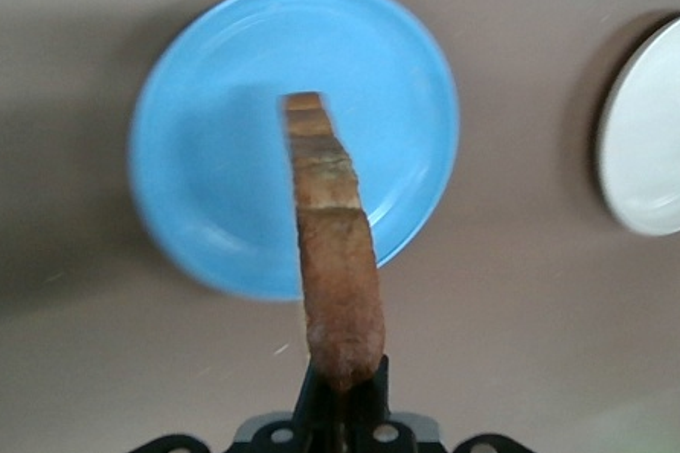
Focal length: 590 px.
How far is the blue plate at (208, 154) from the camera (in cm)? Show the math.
True size ~ 20.2 cm
Opposite edges: (137, 200), (448, 72)
Size in pixels = sqrt((448 - 137)**2 + (200 - 72)**2) = 336 px
Distance from the camera = focal length * true size / size in pixels = 590 * 20.2 / 336 = 35.5 cm
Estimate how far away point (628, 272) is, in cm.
55.6
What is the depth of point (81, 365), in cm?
36.3
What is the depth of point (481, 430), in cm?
54.2
